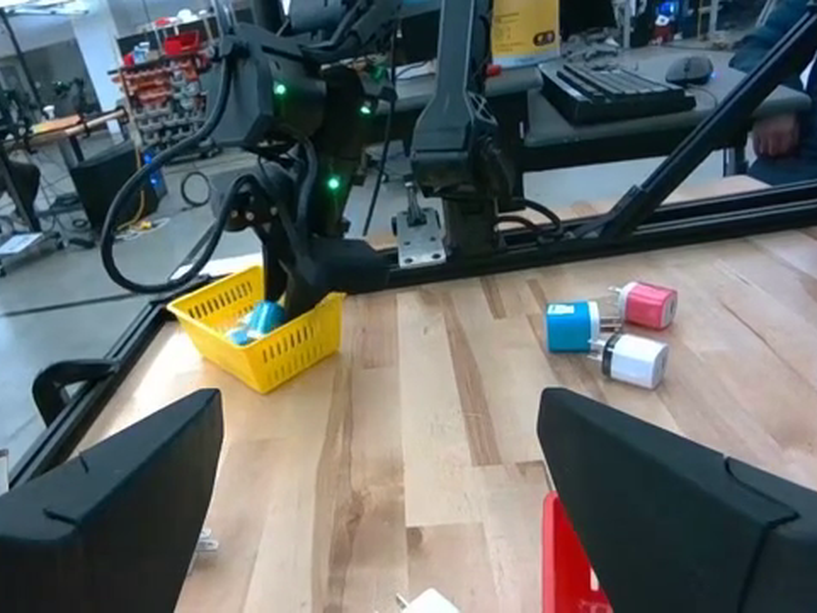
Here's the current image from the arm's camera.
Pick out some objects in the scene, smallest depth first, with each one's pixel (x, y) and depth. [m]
- red plastic object: [567, 578], 0.246 m
- white charger: [625, 358], 0.372 m
- blue charger: [571, 327], 0.415 m
- red charger: [640, 303], 0.428 m
- black keyboard: [584, 96], 0.798 m
- standing desk: [538, 137], 0.804 m
- black computer mouse: [686, 70], 0.876 m
- standing desk: [68, 130], 4.293 m

